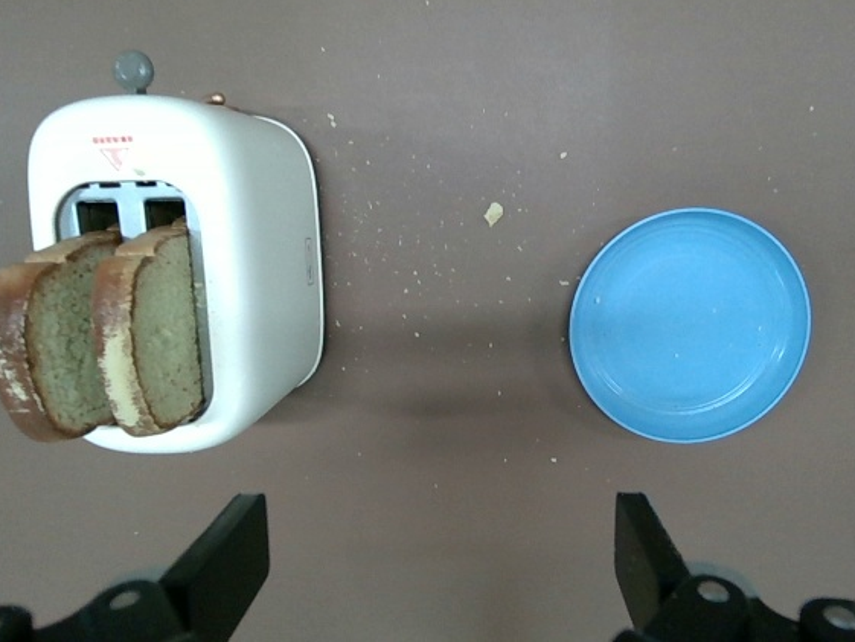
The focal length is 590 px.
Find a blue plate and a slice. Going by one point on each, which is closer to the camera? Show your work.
Blue plate: pixel (691, 313), depth ~ 50.1 cm
Slice: pixel (40, 328), depth ~ 29.2 cm
Depths: 29.2 < 50.1
Closer to the camera: slice
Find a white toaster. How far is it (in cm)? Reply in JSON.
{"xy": [137, 162], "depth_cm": 33.9}
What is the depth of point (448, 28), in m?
0.48
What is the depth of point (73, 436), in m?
0.32
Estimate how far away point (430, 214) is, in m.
0.50
